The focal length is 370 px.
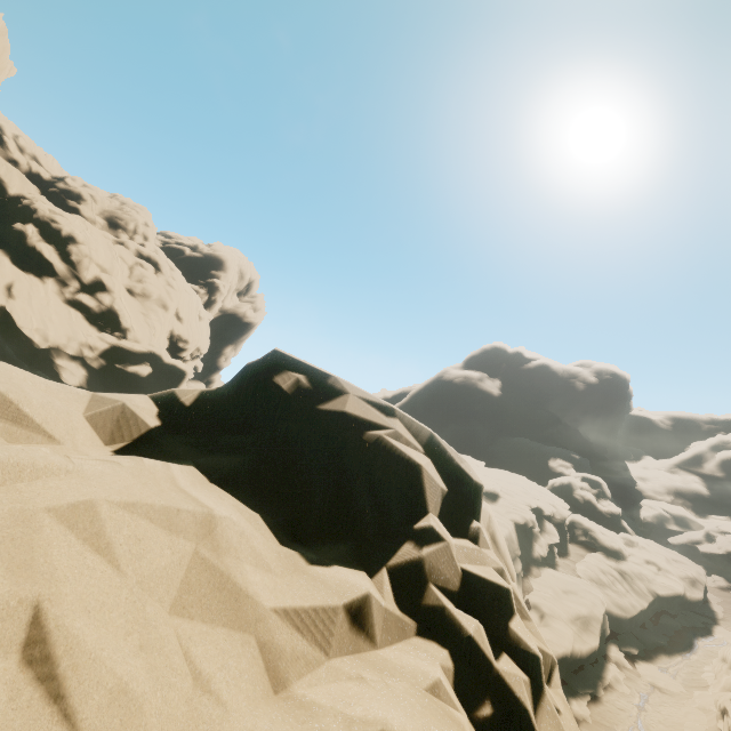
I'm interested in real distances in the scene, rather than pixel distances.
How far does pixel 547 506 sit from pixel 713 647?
1513 cm

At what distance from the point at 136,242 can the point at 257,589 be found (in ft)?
189

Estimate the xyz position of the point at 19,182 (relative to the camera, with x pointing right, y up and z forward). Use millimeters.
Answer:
(-38433, 20392, 40656)

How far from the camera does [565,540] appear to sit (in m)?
37.3

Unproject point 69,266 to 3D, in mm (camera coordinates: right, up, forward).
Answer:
(-28940, 9647, 35688)

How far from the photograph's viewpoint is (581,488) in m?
47.9

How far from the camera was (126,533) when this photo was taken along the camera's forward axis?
6.70 feet

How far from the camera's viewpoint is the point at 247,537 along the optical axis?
277 cm

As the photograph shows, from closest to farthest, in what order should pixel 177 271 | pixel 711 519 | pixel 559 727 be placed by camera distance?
pixel 559 727
pixel 177 271
pixel 711 519

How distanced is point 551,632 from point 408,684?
97.9 feet

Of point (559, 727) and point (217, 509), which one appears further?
point (559, 727)

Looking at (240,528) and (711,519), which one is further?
(711,519)

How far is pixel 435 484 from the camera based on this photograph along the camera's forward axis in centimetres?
444

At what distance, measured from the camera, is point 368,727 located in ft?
6.58

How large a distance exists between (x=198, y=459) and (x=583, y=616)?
34.1 meters

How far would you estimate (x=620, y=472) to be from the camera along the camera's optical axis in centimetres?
6431

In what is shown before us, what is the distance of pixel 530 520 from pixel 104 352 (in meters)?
41.1

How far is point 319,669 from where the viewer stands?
2.38 m

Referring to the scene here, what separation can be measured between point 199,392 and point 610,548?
45613 mm

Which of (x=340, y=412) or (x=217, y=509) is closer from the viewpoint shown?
(x=217, y=509)

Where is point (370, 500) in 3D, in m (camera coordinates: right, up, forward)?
(0.06, -1.48, 3.99)

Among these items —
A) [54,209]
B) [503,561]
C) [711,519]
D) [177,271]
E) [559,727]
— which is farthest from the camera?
[711,519]

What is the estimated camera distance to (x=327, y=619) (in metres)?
2.62
